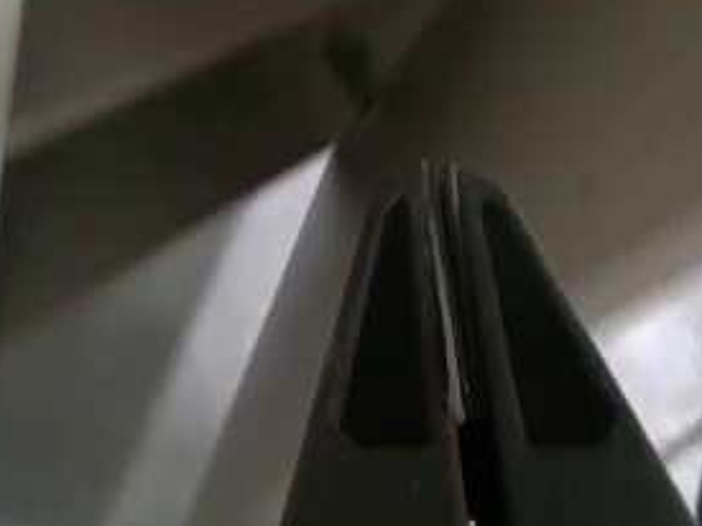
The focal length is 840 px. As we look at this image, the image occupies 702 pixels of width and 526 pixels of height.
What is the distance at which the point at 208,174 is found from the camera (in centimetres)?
72.1

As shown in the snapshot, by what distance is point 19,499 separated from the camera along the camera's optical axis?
0.682 metres

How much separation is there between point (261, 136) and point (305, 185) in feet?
0.633

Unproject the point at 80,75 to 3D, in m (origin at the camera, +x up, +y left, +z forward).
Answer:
(0.088, 0.126, 0.386)

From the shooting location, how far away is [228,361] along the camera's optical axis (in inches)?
32.13

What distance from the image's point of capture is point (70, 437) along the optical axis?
72.0 cm

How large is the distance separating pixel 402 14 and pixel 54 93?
1.153ft

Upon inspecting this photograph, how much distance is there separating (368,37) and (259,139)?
5.56 inches

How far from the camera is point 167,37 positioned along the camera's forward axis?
416 mm

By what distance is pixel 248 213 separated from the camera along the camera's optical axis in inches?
35.69

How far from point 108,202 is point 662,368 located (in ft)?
2.146

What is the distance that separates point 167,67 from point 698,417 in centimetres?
78.9

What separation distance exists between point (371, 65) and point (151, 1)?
0.311 m

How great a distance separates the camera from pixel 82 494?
70.6 cm

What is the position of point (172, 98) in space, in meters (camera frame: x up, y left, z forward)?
(0.148, 0.159, 0.739)

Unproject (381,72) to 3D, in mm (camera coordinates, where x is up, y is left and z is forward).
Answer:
(164, -26, 706)

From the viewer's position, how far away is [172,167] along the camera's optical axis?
27.92 inches

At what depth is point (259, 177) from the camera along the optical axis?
741 mm
